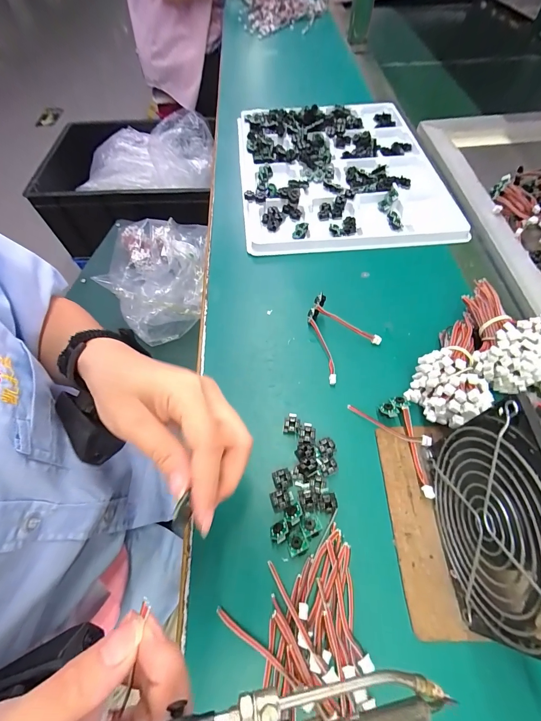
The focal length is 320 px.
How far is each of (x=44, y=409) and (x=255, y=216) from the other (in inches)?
13.17

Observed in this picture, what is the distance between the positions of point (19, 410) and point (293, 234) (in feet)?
1.12

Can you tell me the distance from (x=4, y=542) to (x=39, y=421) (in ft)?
0.25

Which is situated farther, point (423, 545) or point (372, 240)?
point (372, 240)

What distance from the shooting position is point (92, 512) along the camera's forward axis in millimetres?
256

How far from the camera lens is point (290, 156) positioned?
493 millimetres

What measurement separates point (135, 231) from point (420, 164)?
25.12 inches

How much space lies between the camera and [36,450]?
0.22m

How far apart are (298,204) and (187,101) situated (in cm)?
111.1

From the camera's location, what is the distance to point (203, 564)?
0.24 meters

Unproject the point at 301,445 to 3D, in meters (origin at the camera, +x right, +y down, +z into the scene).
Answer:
(0.027, 0.073, 0.272)

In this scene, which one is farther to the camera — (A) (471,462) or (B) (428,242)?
(B) (428,242)

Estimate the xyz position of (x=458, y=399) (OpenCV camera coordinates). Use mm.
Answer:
(151, 31, 254)

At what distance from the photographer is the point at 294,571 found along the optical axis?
0.23m

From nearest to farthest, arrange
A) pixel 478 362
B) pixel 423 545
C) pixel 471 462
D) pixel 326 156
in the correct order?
pixel 471 462
pixel 423 545
pixel 478 362
pixel 326 156

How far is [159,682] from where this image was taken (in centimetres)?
12.4

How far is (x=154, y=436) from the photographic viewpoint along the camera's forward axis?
18.0 centimetres

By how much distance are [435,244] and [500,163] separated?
1.141 ft

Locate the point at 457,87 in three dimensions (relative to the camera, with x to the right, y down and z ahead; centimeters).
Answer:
(48.1, -70.1, 81.5)

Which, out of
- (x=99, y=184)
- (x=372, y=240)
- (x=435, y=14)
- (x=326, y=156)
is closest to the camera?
(x=372, y=240)

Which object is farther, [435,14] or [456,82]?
[435,14]

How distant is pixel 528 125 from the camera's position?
1.802 feet

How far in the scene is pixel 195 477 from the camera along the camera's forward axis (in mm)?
165
